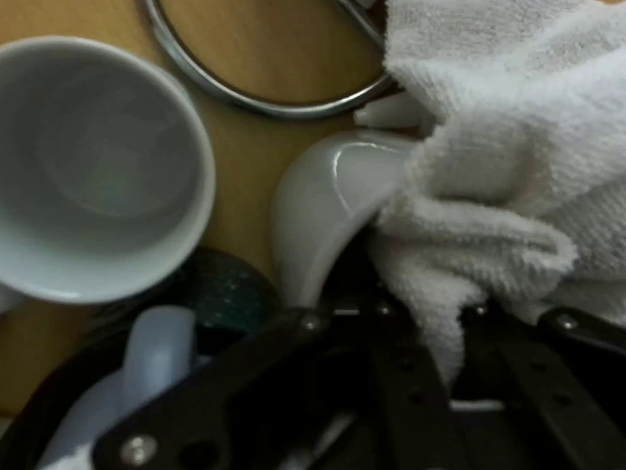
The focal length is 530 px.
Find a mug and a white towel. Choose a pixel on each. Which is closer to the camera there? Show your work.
Mug: pixel (70, 170), depth ≈ 22.1 cm
White towel: pixel (572, 202), depth ≈ 12.3 cm
Compare the depths: 12.3 < 22.1
Closer to the camera: white towel
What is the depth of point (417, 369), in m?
0.096
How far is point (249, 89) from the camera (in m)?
0.229
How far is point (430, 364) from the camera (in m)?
0.097
